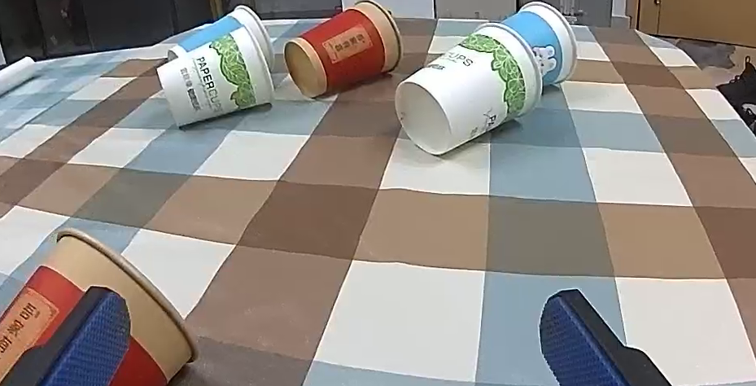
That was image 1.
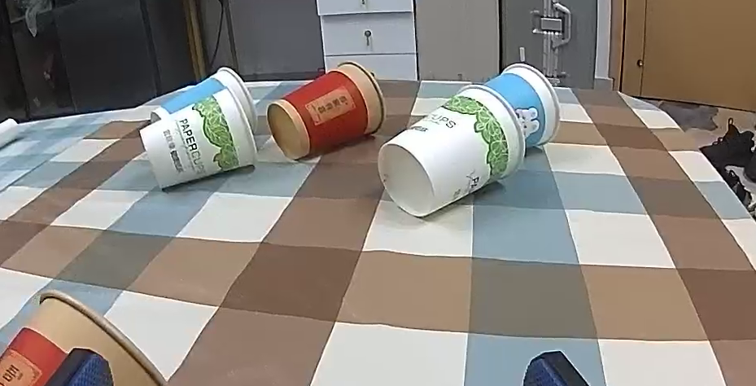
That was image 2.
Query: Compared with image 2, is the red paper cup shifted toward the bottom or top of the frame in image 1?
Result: top
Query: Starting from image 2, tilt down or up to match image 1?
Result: down
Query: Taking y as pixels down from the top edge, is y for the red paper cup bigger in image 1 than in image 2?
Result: no
